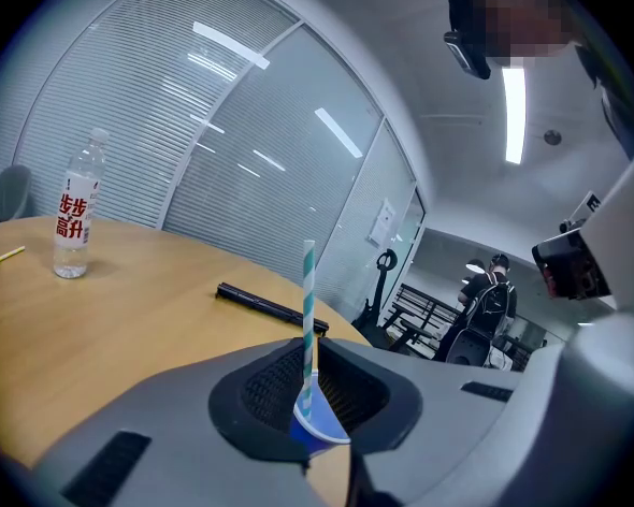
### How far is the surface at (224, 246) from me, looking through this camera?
Roughly 83.2 cm from the viewpoint.

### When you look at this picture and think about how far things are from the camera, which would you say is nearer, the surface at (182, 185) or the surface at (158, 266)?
The surface at (158, 266) is in front.

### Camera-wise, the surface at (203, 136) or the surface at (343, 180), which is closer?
The surface at (203, 136).

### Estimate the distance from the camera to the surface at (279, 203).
About 96.8 cm from the camera.

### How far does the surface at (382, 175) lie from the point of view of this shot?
Its depth is about 149.2 cm.

